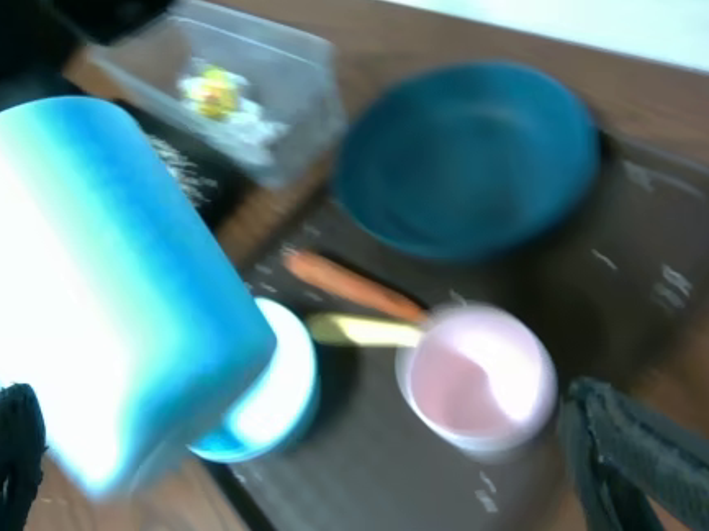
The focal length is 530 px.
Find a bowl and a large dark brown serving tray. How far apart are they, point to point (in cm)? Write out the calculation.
Bowl: pixel (269, 417), depth ≈ 37.7 cm
Large dark brown serving tray: pixel (608, 284), depth ≈ 37.3 cm
Offset across the image ≈ 25.7 cm
Depth offset = 37.7 − 37.3 = 0.4 cm
Straight-line distance = √(offset across the image² + depth offset²) = √(25.7² + 0.4²) = 25.7 cm
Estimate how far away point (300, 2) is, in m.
0.729
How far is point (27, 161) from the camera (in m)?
0.123
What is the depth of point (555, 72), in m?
0.498
